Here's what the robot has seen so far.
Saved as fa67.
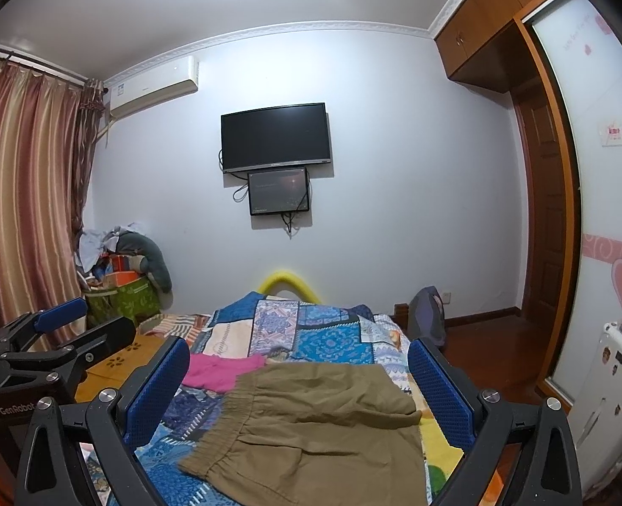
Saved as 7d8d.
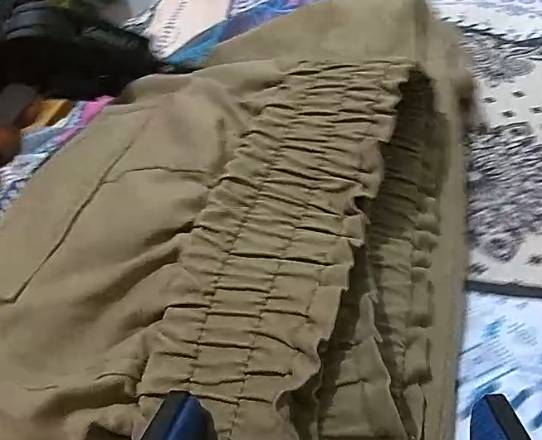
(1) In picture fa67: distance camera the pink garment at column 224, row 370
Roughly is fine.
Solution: Looking through the camera, the pink garment at column 224, row 370 is about 0.7 m away.
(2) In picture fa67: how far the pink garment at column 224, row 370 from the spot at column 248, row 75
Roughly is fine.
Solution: A string stretched from the pink garment at column 224, row 370 to the spot at column 248, row 75 would measure 1.9 m.
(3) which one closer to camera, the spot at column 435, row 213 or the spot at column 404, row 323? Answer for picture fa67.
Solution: Checking the spot at column 435, row 213 against the spot at column 404, row 323, the one with less depth is the spot at column 404, row 323.
